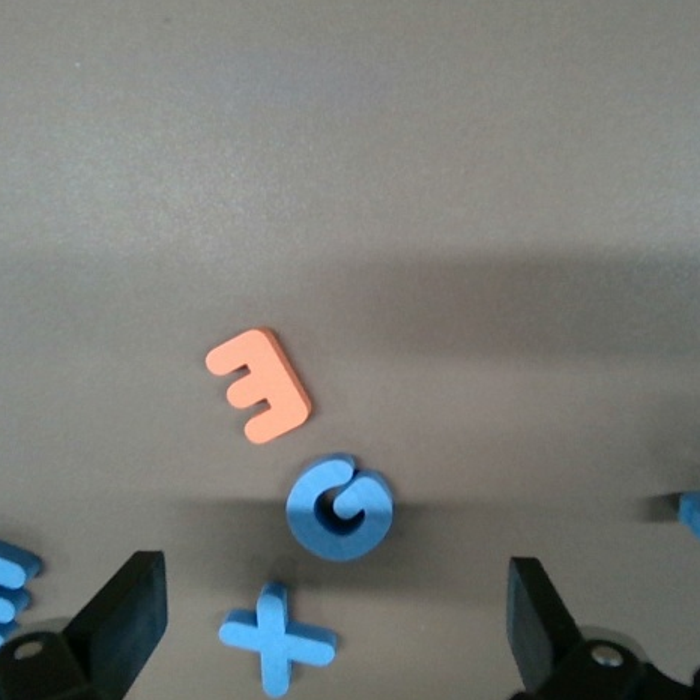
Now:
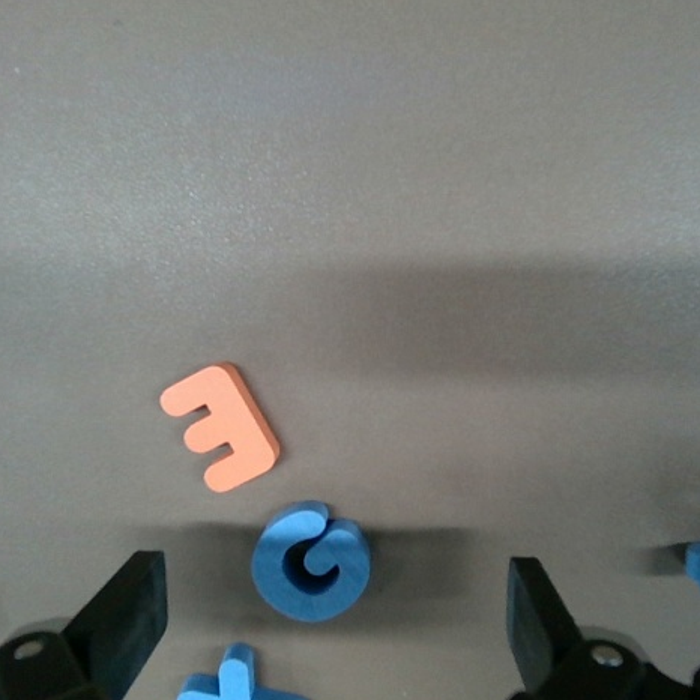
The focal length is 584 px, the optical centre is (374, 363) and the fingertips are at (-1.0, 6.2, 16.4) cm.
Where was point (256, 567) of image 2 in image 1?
[290, 511]
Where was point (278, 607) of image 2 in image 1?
[310, 548]
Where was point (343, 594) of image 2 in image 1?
[368, 536]
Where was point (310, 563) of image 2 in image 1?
[339, 509]
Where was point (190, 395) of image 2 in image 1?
[232, 356]
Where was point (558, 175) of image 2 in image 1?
[564, 155]
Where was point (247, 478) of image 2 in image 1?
[282, 431]
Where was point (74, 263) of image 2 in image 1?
[128, 238]
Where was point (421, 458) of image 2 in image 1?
[439, 415]
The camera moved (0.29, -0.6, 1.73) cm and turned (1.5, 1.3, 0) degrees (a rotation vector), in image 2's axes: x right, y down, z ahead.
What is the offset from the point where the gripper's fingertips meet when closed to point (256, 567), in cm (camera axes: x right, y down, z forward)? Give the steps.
Same point in image 1: (290, 511)
Lens distortion: small
Corrected for the turn = (290, 511) rotated by (-1.5, -1.3, 0) degrees = (276, 528)
Disparity in y = 528 - 567 = -39 px
Pixels from centre = 528 - 363 = 165 px
Depth = (focal length · move down - pixels from centre · move ahead) / disparity = (584 · (-0.6) - 165 · 1.73) / (-39) = (-350.4 - 285.45) / (-39) = -635.85 / (-39) = 16.3 cm
Right of the camera = (x - centre x) · depth / focal length = (256 - 374) · 16.3 / 584 = -3.3 cm
Down from the camera = (y - centre y) · depth / focal length = (567 - 363) · 16.3 / 584 = 5.7 cm
Offset = (right, down, depth) - fingertips = (-3.3, 5.7, 16.3) - (-1.0, 6.2, 16.4) = (-2.3, -0.5, -0.1) cm
Would closing now pinch that exact spot? maybe
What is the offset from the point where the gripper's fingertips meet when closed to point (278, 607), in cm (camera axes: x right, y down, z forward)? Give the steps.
Same point in image 1: (310, 548)
Lens distortion: small
Corrected for the turn = (310, 548) rotated by (-1.5, -1.3, 0) degrees = (296, 566)
Disparity in y = 566 - 607 = -41 px
Pixels from centre = 566 - 363 = 203 px
Depth = (focal length · move down - pixels from centre · move ahead) / disparity = (584 · (-0.6) - 203 · 1.73) / (-41) = (-350.4 - 351.19) / (-41) = -701.59 / (-41) = 17.1 cm
Right of the camera = (x - centre x) · depth / focal length = (278 - 374) · 17.1 / 584 = -2.8 cm
Down from the camera = (y - centre y) · depth / focal length = (607 - 363) · 17.1 / 584 = 7.1 cm
Offset = (right, down, depth) - fingertips = (-2.8, 7.1, 17.1) - (-1.0, 6.2, 16.4) = (-1.8, 0.9, 0.7) cm
Would closing now pinch that exact spot? maybe
